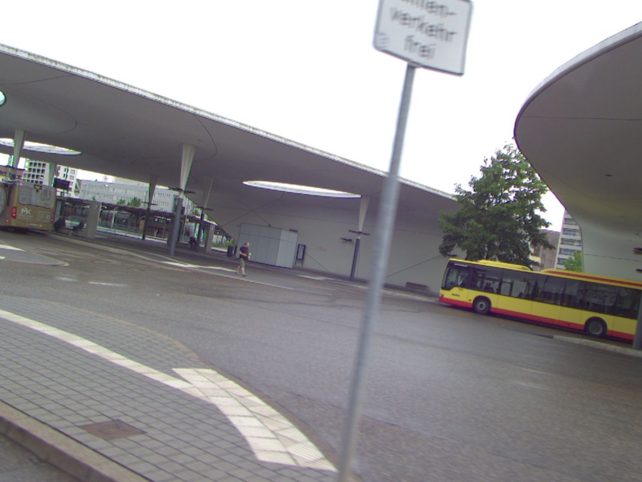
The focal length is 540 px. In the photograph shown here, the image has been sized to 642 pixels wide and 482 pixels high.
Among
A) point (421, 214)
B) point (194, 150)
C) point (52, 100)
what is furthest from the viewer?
point (421, 214)

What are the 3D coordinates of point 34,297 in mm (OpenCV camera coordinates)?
(-5494, 1058, 10504)

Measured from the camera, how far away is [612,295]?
29.2 m

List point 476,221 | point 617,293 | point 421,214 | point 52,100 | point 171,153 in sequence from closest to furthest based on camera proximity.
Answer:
point 617,293 → point 52,100 → point 476,221 → point 171,153 → point 421,214

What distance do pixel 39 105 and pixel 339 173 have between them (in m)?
17.7

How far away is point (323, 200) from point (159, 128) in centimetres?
2393

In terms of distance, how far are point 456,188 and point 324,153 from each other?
883 centimetres

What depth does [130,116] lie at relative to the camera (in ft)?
95.0

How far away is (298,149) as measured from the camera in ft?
104

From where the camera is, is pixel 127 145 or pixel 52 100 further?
pixel 127 145

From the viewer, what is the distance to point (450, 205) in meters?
40.7

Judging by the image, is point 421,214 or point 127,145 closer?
point 127,145

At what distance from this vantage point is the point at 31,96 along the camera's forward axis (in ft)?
94.8

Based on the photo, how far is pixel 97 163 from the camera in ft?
184

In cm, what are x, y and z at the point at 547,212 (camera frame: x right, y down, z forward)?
(1407, -168, 3333)

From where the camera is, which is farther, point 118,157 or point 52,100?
point 118,157

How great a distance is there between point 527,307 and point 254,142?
17607mm

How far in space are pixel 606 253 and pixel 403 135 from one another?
43.4 metres

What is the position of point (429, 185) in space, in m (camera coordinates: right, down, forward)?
(7.65, -3.73, 38.11)

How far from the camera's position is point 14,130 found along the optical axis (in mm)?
42591

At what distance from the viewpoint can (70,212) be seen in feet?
133

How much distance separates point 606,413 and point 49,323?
26.2 ft

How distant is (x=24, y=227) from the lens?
33024 millimetres
